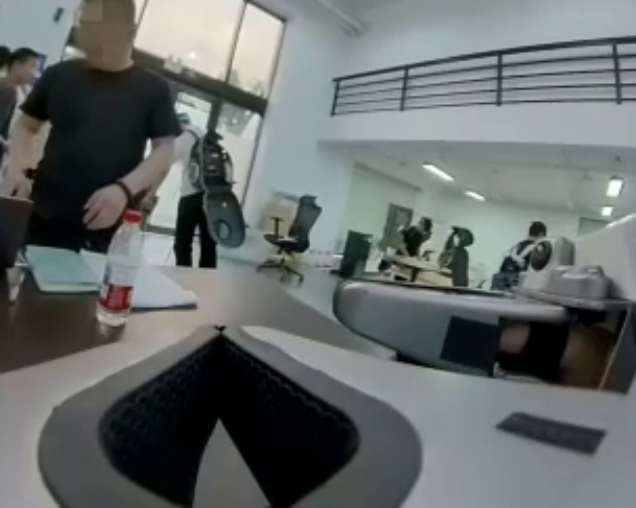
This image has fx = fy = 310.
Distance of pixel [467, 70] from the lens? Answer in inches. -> 166 inches
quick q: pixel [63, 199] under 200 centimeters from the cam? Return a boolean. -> True
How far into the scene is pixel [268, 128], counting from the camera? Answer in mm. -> 5176 millimeters
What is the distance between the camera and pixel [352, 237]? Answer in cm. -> 695 centimeters
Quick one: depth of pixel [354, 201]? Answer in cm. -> 709 centimeters
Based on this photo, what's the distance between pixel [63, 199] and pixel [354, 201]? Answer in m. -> 6.59 meters
